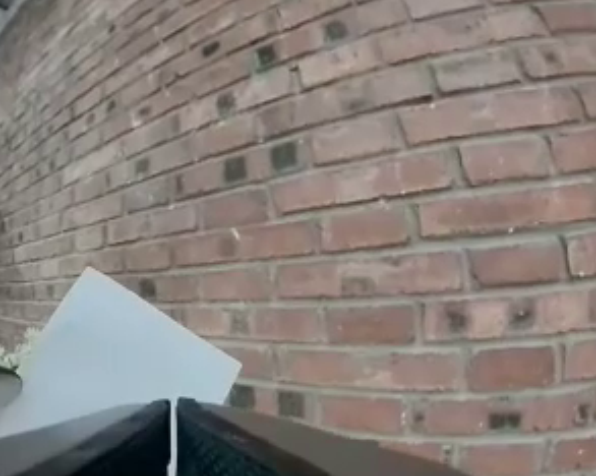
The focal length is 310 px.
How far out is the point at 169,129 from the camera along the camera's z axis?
0.51 metres

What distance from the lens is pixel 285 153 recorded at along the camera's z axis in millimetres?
446

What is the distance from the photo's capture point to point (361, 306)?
403 millimetres

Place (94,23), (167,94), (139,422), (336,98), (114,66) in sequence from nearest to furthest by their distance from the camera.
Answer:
(139,422), (336,98), (167,94), (114,66), (94,23)

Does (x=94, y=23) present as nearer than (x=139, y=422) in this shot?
No

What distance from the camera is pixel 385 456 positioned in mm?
76

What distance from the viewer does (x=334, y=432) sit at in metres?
0.39

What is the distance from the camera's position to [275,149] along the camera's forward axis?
450 mm

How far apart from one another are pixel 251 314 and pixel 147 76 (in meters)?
0.51

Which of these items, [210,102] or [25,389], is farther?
[210,102]

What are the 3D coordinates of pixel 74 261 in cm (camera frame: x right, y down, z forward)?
(-49.9, 5.3, 56.9)

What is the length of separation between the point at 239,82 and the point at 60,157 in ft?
1.74

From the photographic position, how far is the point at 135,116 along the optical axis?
53.8 cm

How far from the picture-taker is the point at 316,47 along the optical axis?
441 millimetres

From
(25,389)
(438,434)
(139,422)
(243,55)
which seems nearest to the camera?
(139,422)

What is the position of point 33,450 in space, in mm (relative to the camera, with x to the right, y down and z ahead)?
(-60, 55, 46)

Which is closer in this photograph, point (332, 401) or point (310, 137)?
point (332, 401)

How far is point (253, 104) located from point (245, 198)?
0.15 metres

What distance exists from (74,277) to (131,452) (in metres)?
0.67

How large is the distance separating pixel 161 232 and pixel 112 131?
0.913ft

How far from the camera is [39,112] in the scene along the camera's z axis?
0.67 metres

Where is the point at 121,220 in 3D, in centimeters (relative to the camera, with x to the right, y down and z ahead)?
(-33.9, -3.7, 53.0)

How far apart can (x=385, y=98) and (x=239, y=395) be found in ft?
1.53
